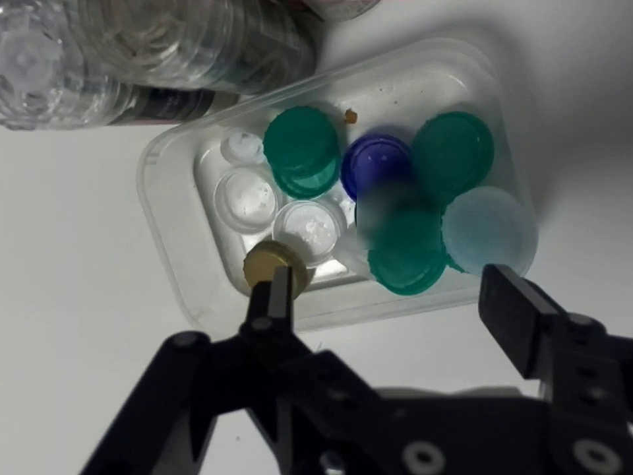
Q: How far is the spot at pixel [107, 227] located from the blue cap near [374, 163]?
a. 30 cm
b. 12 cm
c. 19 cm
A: c
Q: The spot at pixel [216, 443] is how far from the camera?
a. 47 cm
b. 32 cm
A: b
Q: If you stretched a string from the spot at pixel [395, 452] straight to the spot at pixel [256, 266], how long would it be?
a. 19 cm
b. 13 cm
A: a
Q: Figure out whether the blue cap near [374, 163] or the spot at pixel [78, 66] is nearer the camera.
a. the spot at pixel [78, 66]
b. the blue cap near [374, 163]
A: a
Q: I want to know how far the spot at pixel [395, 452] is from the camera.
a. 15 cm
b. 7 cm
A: b
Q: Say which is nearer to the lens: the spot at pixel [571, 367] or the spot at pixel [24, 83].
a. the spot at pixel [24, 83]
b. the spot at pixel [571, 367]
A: b
